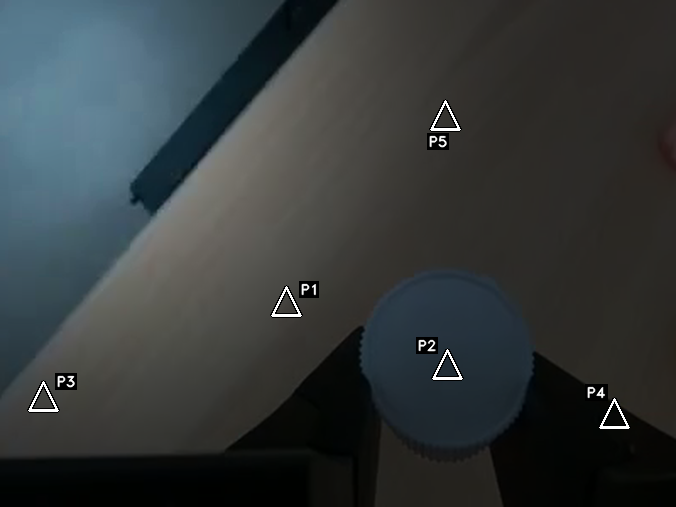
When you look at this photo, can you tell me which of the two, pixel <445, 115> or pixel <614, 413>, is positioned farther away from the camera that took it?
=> Pixel <445, 115>
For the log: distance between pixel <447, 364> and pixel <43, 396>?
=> 12.3 centimetres
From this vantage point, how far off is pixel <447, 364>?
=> 8.2 centimetres
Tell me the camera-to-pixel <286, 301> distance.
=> 16.5 centimetres
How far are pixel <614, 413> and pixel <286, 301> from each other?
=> 11.1 centimetres
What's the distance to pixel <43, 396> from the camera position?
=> 15.6 centimetres
